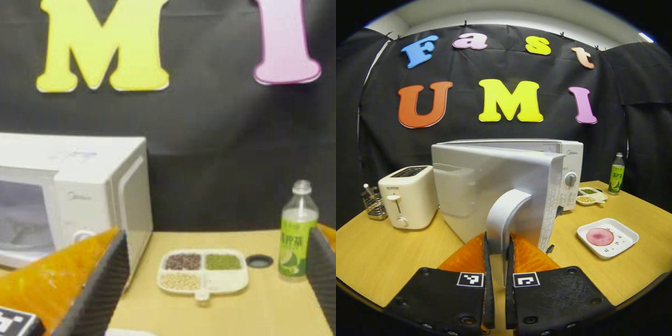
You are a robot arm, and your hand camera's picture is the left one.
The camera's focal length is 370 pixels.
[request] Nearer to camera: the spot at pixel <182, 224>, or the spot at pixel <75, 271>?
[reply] The spot at pixel <75, 271>
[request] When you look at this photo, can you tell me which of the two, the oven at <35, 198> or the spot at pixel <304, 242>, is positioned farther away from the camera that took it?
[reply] The oven at <35, 198>
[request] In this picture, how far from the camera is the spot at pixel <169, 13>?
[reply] 807 millimetres
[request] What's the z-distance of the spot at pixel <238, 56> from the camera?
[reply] 801 millimetres
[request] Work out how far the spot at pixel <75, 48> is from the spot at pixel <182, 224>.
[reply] 580 millimetres
